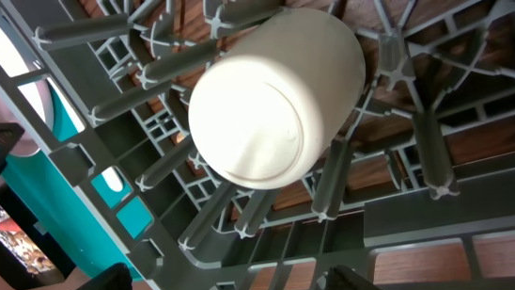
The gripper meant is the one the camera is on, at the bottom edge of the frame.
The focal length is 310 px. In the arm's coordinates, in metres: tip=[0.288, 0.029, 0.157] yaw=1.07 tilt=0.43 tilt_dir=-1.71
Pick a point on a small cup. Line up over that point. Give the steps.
Small cup: at (273, 94)
Where the gripper would land: (271, 195)
Offset right in the image ≈ -0.003 m
Offset up in the image ≈ 0.044 m
Image right, in the arm's axes = (cos(yaw), sin(yaw)) = (cos(1.07), sin(1.07)) = (0.480, 0.877)
Image up, in the arm's axes = (-sin(yaw), cos(yaw)) = (-0.877, 0.480)
Move = offset right × image right + offset up × image up = -0.003 × (0.480, 0.877) + 0.044 × (-0.877, 0.480) = (-0.040, 0.018) m
New position = tip + move = (0.288, 0.029) + (-0.040, 0.018) = (0.248, 0.047) m
Length of the move = √((-0.040)² + 0.018²) = 0.044 m
Lined up already (within 0.02 m)? 0.044 ≥ 0.02, so no
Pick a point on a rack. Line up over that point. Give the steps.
Rack: at (439, 226)
Where the gripper would land: (271, 195)
Offset right in the image ≈ 0.084 m
Offset up in the image ≈ -0.041 m
Image right, in the arm's axes = (cos(yaw), sin(yaw)) = (cos(1.07), sin(1.07)) = (0.480, 0.877)
Image up, in the arm's axes = (-sin(yaw), cos(yaw)) = (-0.877, 0.480)
Move = offset right × image right + offset up × image up = 0.084 × (0.480, 0.877) + (-0.041) × (-0.877, 0.480) = (0.076, 0.054) m
New position = tip + move = (0.288, 0.029) + (0.076, 0.054) = (0.364, 0.083) m
Length of the move = √(0.076² + 0.054²) = 0.093 m
Lined up already (within 0.02 m)? 0.093 ≥ 0.02, so no
